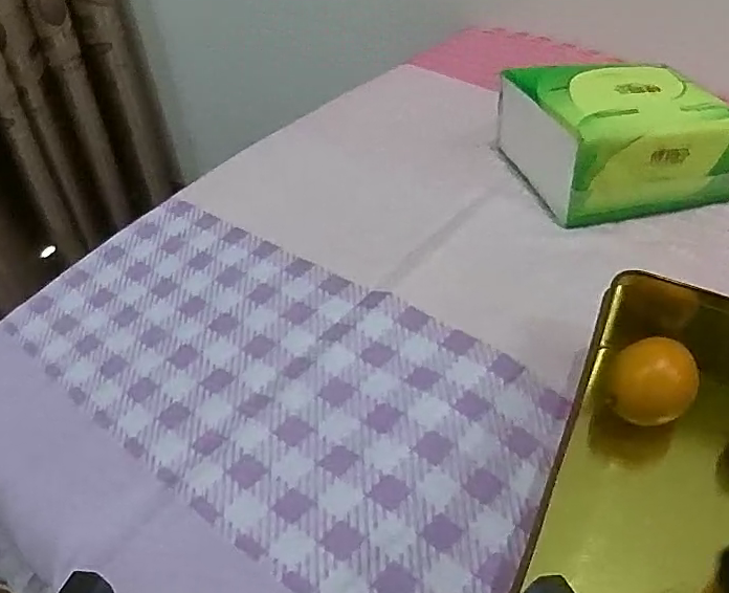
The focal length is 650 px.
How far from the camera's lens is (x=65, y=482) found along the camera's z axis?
0.250m

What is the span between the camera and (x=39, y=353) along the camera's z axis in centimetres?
31.0

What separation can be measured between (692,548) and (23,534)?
0.277 m

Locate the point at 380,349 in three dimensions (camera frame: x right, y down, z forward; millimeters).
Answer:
(7, 24, 292)

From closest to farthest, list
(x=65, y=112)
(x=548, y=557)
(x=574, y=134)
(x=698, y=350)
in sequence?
(x=548, y=557) < (x=698, y=350) < (x=574, y=134) < (x=65, y=112)

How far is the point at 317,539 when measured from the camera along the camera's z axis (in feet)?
0.739

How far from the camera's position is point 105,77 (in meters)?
1.007

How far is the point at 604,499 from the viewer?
0.229 metres

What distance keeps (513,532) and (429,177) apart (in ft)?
0.780

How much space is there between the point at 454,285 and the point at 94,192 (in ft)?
3.121

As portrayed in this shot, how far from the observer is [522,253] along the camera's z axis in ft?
1.111

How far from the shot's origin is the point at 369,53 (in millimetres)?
749

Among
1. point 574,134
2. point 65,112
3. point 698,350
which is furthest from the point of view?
point 65,112

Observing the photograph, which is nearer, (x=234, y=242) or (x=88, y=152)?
(x=234, y=242)

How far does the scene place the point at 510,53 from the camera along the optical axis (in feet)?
1.809

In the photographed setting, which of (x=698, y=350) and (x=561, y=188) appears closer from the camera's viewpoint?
(x=698, y=350)

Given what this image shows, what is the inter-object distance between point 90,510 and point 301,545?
93mm

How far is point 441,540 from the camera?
222 mm

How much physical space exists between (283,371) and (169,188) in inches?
39.23

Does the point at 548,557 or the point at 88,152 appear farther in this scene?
the point at 88,152

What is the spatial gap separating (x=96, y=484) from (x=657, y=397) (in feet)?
0.768

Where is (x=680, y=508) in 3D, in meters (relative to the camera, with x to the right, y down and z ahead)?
(0.127, 0.078, 0.223)

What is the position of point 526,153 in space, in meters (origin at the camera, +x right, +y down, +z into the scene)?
(0.098, -0.089, 0.378)
